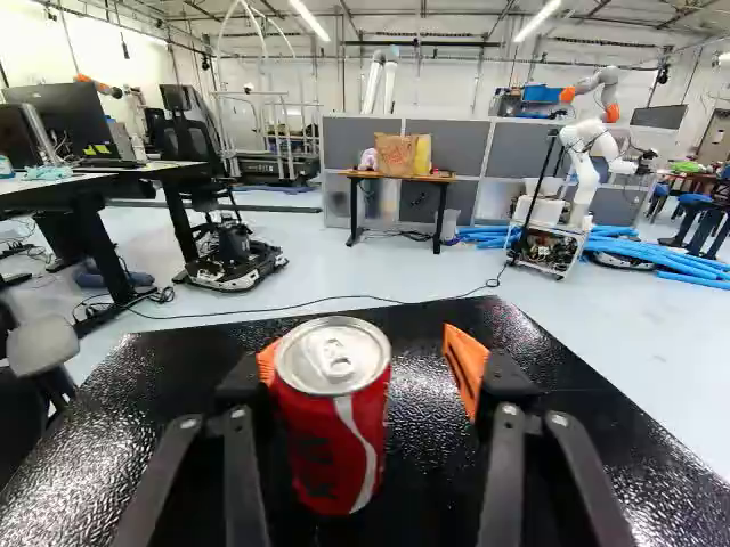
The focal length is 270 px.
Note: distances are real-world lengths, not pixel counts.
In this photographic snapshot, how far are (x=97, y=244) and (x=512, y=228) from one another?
3.13m

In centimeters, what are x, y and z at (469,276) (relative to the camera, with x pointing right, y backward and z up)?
(79.0, -229.5, 7.7)

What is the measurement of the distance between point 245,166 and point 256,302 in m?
4.41

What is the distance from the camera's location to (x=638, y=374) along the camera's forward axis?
1.37 metres

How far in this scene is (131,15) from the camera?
209.67 inches

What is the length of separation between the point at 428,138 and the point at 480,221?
127.5 centimetres

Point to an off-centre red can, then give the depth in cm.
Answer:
(333,448), 12.9 cm

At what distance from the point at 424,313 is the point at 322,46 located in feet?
26.50

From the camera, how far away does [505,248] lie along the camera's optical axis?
2755 millimetres

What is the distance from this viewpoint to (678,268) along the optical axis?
2333 mm

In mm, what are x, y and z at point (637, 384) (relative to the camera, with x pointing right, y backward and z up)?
(1286, -1306, -488)

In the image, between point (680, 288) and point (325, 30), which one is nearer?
point (680, 288)

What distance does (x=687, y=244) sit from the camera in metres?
2.75

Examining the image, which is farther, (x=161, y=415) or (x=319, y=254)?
(x=319, y=254)

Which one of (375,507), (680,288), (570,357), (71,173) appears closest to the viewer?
(375,507)

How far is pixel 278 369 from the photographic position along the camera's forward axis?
0.12 m

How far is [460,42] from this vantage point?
19.081 ft

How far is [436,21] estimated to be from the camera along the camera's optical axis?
585.5cm
